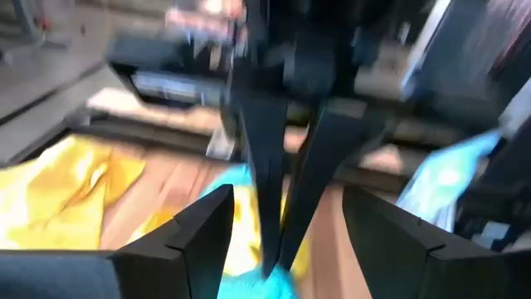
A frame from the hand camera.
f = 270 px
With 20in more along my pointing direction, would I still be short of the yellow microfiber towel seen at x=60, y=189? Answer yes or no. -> no
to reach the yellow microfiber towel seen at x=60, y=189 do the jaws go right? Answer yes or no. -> no
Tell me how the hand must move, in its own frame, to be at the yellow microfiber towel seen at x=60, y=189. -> 12.7in left, then 5.3in down, then 10.2in forward
